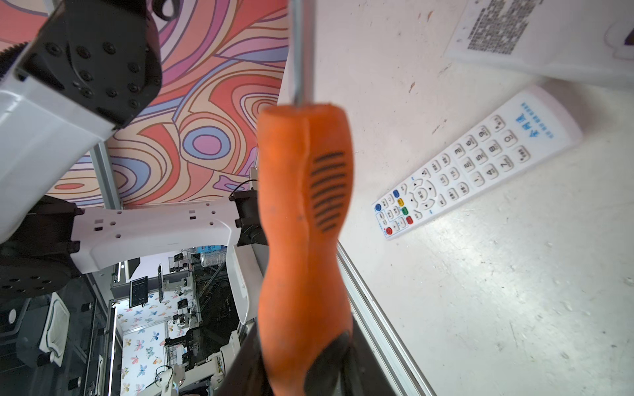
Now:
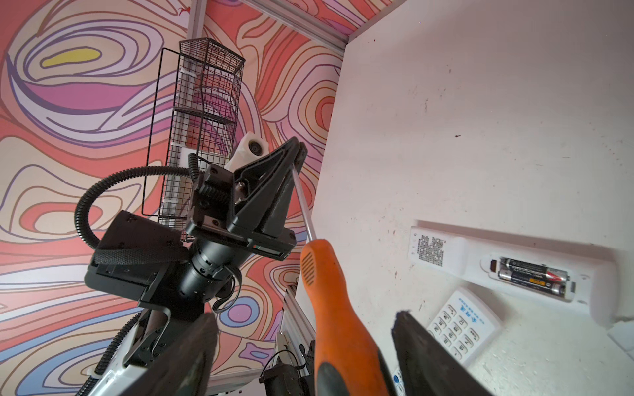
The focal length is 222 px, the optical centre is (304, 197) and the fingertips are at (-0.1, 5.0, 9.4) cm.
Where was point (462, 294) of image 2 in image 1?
[532, 95]
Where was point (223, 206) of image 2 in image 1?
out of view
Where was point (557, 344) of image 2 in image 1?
out of view
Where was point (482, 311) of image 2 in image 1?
[559, 119]
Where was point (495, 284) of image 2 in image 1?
[615, 69]
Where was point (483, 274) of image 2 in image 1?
[603, 52]
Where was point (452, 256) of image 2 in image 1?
[542, 30]
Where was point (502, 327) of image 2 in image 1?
[582, 140]
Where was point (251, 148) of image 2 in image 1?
out of view
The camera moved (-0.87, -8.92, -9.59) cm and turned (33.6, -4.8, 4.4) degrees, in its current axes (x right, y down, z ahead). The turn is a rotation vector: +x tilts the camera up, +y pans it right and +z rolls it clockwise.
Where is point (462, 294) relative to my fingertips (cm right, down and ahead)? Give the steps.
In image 1: (532, 95)
Lens distortion: small, but non-square pixels can throw off triangulation
Depth by eye ≈ 25.5 cm
Right of the camera ≈ 18.1 cm
Down from the camera ≈ 10.4 cm
From the fingertips = (right, down, depth) - fingertips = (18.1, 10.4, 25.5) - (-0.1, 5.0, 9.4) = (18.2, 5.4, 16.1) cm
Is that point where the fingertips would close? no
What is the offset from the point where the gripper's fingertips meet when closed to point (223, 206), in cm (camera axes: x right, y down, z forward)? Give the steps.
In image 1: out of view, so can't triangulate
Depth by eye ≈ 21.2 cm
Right of the camera = (x - centre x) × depth / focal length = (223 - 304) × 21.2 / 222 = -7.7 cm
Down from the camera = (y - centre y) × depth / focal length = (206 - 197) × 21.2 / 222 = 0.9 cm
From the fingertips = (right, down, depth) - fingertips = (-7.7, 0.9, 21.2) - (-0.1, 5.0, 9.4) = (-7.6, -4.1, 11.8) cm
Is that point where the fingertips would close? no
